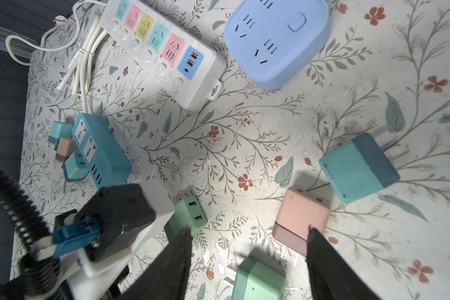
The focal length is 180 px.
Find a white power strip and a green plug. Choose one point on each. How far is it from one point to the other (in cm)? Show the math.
White power strip: at (185, 66), depth ≈ 23.7 cm
Green plug: at (259, 283), depth ≈ 17.1 cm
Difference in the image plane ≈ 23.4 cm
Depth difference = 23.7 - 17.1 = 6.6 cm
Straight-line distance = √(difference in the image plane² + depth difference²) = √(23.4² + 6.6²) = 24.3 cm
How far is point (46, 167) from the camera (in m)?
0.458
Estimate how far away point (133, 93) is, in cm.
32.9
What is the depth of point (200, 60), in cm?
22.6
